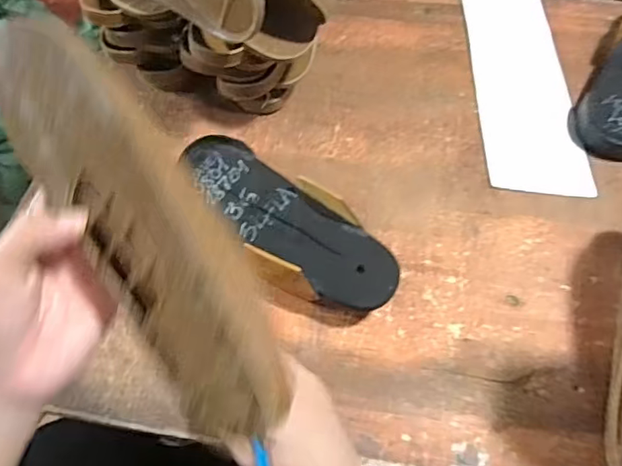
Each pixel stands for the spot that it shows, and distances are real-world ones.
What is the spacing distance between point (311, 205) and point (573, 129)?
31.1 cm

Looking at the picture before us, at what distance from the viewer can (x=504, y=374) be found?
44.7 centimetres

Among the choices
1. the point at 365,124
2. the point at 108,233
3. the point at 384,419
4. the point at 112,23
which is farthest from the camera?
the point at 365,124

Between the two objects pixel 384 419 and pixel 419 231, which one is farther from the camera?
pixel 419 231

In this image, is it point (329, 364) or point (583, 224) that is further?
point (583, 224)

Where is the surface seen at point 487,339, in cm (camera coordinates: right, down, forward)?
(14.5, 8.5, 46.0)

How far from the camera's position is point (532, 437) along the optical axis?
0.429 m

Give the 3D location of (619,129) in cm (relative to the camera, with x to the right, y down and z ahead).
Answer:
(31.7, -11.1, 55.1)

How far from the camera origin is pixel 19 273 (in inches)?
9.87

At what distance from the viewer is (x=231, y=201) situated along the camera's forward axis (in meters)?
0.479

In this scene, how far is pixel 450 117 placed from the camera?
580mm

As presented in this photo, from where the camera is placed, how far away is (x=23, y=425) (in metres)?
0.289

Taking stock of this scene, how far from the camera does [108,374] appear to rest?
1.399 feet

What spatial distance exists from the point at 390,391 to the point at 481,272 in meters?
0.138

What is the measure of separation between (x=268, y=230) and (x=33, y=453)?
1.342 ft

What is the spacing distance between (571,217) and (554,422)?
7.59 inches

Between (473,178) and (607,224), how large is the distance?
0.126m

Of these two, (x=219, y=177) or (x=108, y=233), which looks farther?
(x=219, y=177)

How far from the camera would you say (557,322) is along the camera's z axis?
0.472 metres

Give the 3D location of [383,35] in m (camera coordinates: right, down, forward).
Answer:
(0.092, -0.257, 0.648)

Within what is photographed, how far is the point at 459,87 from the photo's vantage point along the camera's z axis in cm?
60.3

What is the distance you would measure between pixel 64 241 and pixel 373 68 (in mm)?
460

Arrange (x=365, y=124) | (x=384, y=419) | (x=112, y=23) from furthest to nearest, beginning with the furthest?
1. (x=365, y=124)
2. (x=112, y=23)
3. (x=384, y=419)
